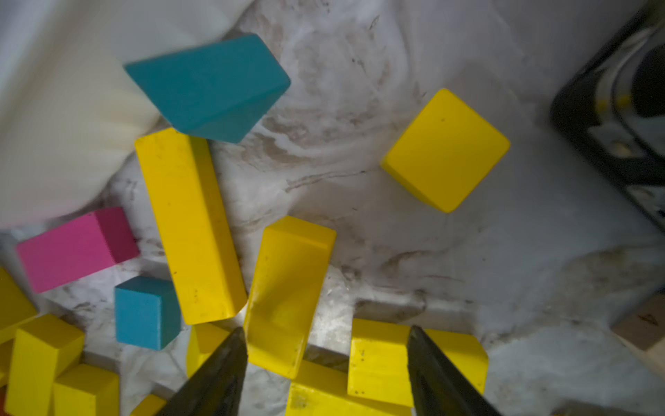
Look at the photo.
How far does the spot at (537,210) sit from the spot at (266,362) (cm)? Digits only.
13.6
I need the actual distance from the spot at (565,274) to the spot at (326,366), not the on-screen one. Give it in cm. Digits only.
12.3
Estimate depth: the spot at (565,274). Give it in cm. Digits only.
10.6
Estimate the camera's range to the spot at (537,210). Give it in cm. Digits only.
10.5
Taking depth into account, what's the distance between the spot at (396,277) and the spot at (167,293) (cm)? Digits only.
12.2
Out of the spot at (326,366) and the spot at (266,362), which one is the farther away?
spot at (326,366)
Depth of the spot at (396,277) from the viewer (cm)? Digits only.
11.7
